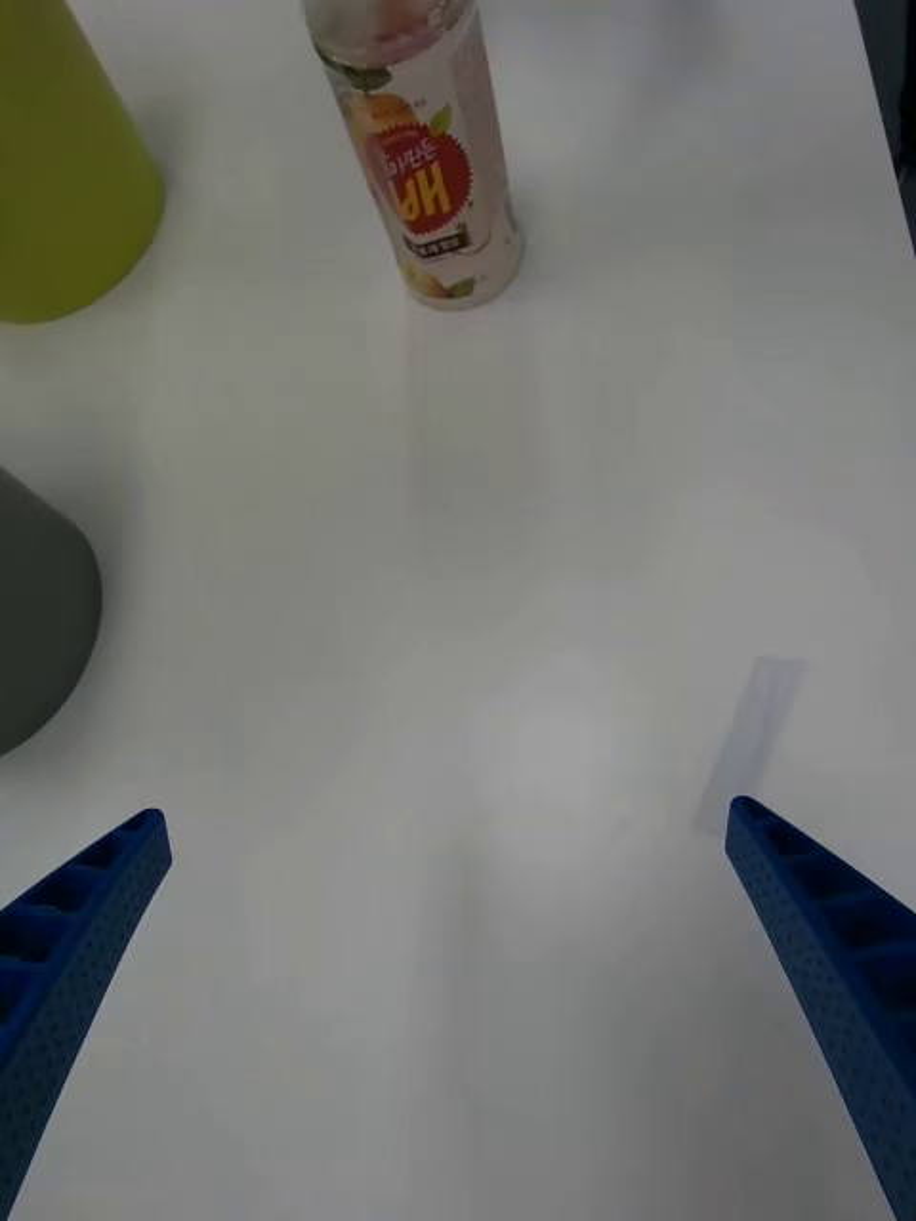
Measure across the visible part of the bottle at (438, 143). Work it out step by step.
Real size ~ 6.4 cm
Opposite edges: (359, 159), (499, 132)
Size in the image = sqrt((499 - 359)**2 + (159 - 132)**2) = 143 px
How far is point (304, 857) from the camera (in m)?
0.34
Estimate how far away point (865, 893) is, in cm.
12.5
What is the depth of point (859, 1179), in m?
0.26
